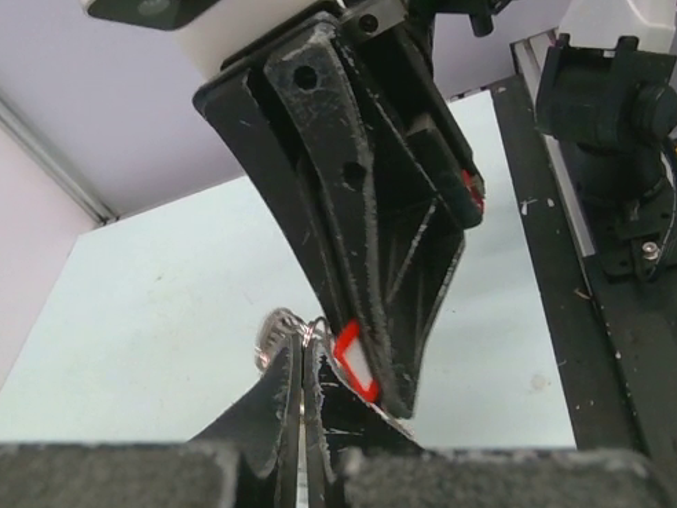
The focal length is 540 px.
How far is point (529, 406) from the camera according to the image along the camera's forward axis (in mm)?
404

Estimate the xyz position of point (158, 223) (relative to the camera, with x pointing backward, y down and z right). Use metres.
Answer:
(-0.829, -0.047, -0.281)

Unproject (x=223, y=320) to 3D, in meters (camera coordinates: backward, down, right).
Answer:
(-0.614, 0.077, -0.133)

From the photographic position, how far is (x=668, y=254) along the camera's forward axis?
0.428 metres

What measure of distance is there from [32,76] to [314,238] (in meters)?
0.808

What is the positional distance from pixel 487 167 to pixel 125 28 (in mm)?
526

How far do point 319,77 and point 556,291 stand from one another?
1.208 ft

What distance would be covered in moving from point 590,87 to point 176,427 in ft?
1.556

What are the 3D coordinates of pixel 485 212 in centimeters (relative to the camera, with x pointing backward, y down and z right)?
(-55.9, -4.1, 14.8)

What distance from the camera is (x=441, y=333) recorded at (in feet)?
1.575

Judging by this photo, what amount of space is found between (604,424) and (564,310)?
0.105 meters

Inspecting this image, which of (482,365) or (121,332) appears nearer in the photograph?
(482,365)

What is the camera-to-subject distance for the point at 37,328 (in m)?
0.772

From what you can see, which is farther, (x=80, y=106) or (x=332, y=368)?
(x=80, y=106)

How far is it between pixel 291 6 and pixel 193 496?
6.57 inches

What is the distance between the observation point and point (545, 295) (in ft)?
1.538

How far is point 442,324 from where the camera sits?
0.486 metres

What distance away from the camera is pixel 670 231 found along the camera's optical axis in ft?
1.422

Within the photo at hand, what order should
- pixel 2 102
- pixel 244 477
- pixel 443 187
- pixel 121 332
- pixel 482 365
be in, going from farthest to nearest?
pixel 2 102
pixel 121 332
pixel 482 365
pixel 443 187
pixel 244 477

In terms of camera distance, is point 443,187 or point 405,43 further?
point 443,187

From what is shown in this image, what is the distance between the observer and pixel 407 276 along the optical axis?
0.657 ft

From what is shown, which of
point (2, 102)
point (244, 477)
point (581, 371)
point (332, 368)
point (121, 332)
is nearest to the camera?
point (244, 477)

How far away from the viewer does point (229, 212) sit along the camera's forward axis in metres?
0.764
